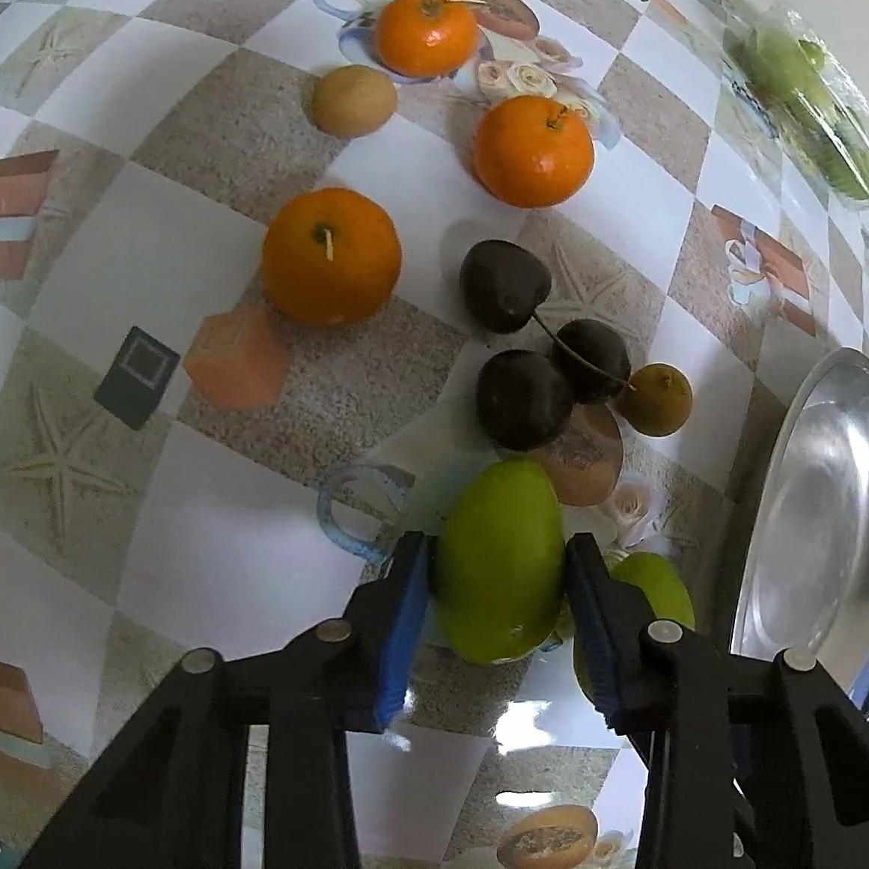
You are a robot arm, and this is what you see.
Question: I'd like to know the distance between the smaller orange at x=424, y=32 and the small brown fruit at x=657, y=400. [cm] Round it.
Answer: Roughly 15 centimeters.

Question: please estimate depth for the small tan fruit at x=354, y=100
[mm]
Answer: About 108 millimeters from the camera.

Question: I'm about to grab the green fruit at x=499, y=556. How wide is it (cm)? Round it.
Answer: About 3 centimeters, judging by the image.

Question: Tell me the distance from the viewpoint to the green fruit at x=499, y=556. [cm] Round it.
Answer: About 11 centimeters.

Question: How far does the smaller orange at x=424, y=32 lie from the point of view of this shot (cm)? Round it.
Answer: About 11 centimeters.

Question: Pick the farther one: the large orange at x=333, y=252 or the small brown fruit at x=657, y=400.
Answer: The small brown fruit is further away.

